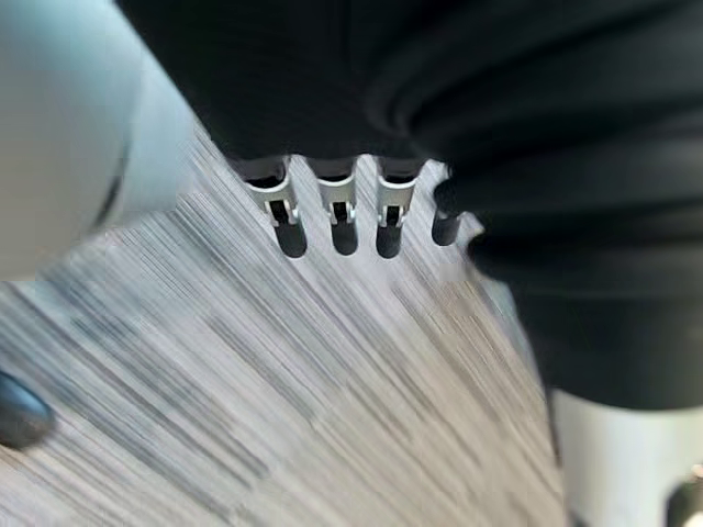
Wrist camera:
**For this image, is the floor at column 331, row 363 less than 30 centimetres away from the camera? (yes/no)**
No.

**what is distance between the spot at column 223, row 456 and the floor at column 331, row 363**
About 24.4 centimetres.

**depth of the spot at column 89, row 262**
About 47.4 centimetres.

